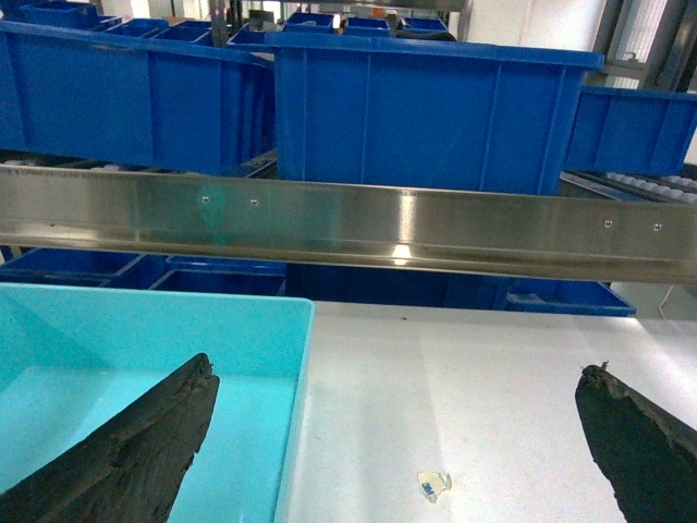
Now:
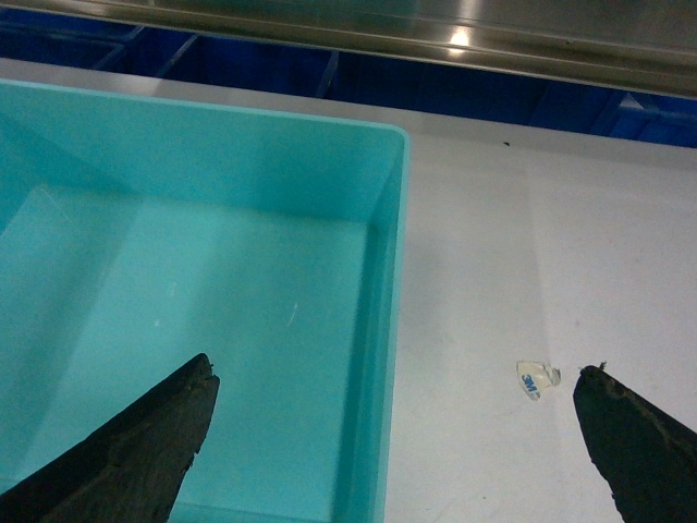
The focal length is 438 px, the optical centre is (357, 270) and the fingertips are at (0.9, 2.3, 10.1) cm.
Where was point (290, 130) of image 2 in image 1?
[231, 306]
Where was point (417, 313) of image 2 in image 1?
[335, 442]
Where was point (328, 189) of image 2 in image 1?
[260, 351]
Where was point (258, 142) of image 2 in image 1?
[209, 317]
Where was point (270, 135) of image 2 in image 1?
[218, 312]
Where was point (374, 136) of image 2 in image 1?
[290, 307]
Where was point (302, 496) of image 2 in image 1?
out of view
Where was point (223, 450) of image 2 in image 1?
out of view
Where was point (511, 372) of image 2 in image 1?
[413, 481]
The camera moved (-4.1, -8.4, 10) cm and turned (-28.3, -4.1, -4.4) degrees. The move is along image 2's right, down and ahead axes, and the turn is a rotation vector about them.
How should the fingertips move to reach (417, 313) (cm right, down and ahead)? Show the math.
Same point in image 1: (335, 442)
Lens distortion: small
With the camera's turn undone = (335, 442) rotated by (28.3, 4.1, 4.4) degrees = (363, 216)
Disparity in y = 216 - 313 = -97 px
Pixels from centre = 216 - 270 = -54 px
Depth = (focal length · move down - pixels from centre · move ahead) / disparity = (438 · (-8.4) - (-54) · 10) / (-97) = (-3679.2 - (-540)) / (-97) = -3139.2 / (-97) = 32.4 cm
Right of the camera = (x - centre x) · depth / focal length = (417 - 357) · 32.4 / 438 = 4.4 cm
Down from the camera = (y - centre y) · depth / focal length = (313 - 270) · 32.4 / 438 = 3.2 cm
Offset = (right, down, depth) - fingertips = (4.4, 3.2, 32.4) - (0.9, 2.3, 10.1) = (3.5, 0.9, 22.3) cm
Would closing now pinch that exact spot? no
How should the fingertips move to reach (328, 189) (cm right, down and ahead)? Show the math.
Same point in image 1: (260, 351)
Lens distortion: small
With the camera's turn undone = (260, 351) rotated by (28.3, 4.1, 4.4) degrees = (293, 123)
Disparity in y = 123 - 189 = -66 px
Pixels from centre = 123 - 270 = -147 px
Depth = (focal length · move down - pixels from centre · move ahead) / disparity = (438 · (-8.4) - (-147) · 10) / (-66) = (-3679.2 - (-1470)) / (-66) = -2209.2 / (-66) = 33.5 cm
Right of the camera = (x - centre x) · depth / focal length = (328 - 357) · 33.5 / 438 = -2.2 cm
Down from the camera = (y - centre y) · depth / focal length = (189 - 270) · 33.5 / 438 = -6.2 cm
Offset = (right, down, depth) - fingertips = (-2.2, -6.2, 33.5) - (0.9, 2.3, 10.1) = (-3.1, -8.5, 23.4) cm
Would closing now pinch that exact spot? no
